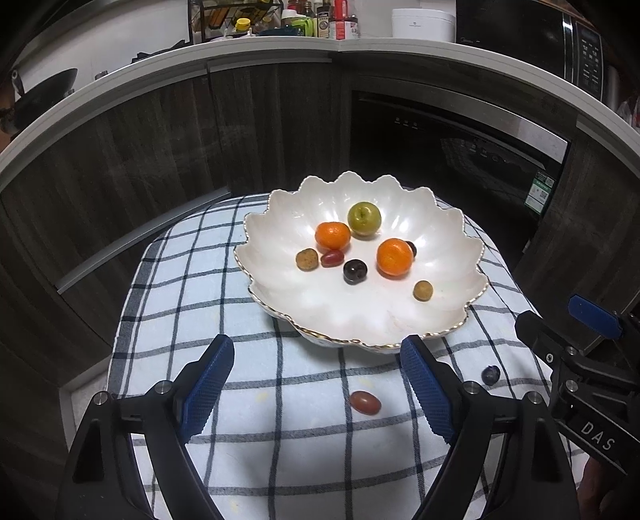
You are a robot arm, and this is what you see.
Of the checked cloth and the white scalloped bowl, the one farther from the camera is the white scalloped bowl.
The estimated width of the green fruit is 47 millimetres.
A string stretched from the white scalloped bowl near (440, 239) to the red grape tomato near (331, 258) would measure 153 millimetres.
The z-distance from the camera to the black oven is 469 millimetres.
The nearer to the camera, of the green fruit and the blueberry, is the blueberry.
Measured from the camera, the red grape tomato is 304 millimetres away.
